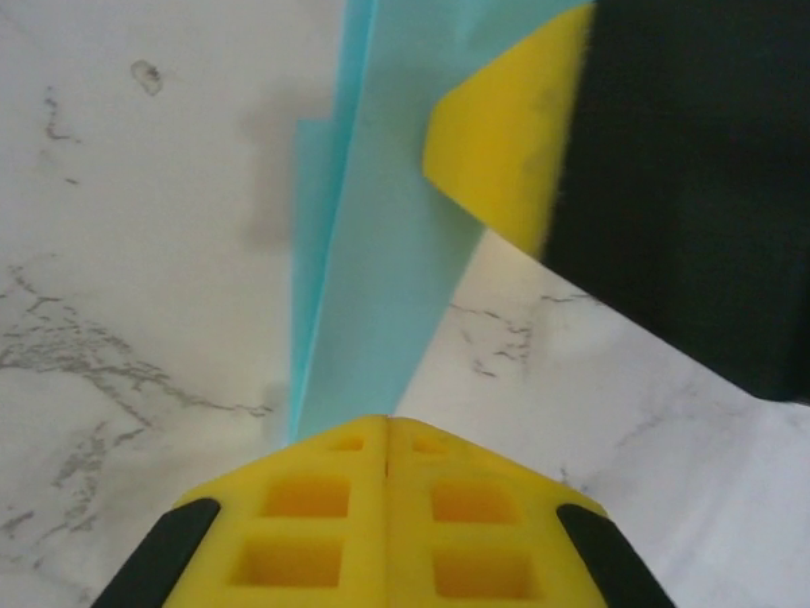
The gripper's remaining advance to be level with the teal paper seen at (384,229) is three centimetres.
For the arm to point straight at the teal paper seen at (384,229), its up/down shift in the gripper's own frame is three centimetres up.
